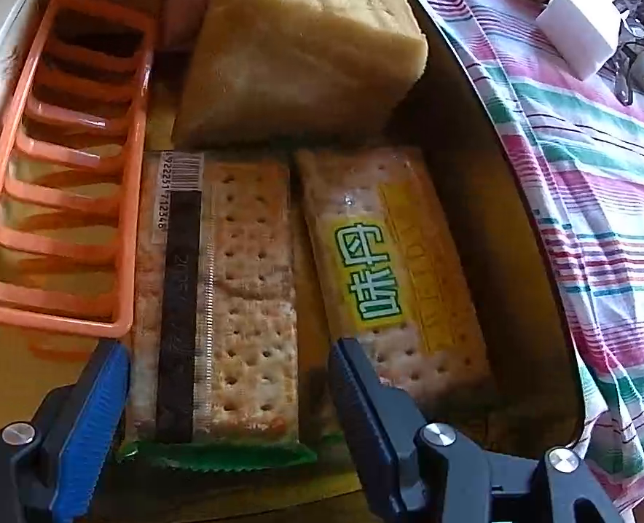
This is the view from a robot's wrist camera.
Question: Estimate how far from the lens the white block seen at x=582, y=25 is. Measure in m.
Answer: 0.251

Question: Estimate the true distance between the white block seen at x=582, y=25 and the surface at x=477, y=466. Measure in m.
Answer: 0.313

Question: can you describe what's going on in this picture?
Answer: a gripper with dark jaws and a blue pad is reaching over a dark-edged container holding two clear packs of crackers, a slotted orange plastic piece and a pale yellowish block. a striped cloth in pink, green, white and blue lies to the right, with a small white block on it.

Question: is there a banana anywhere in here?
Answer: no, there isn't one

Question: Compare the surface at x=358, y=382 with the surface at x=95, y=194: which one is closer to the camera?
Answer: surface at x=358, y=382

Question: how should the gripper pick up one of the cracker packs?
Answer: squeeze it gently by its sides so the crackers don't break.

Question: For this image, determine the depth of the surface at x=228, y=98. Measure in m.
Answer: 0.130

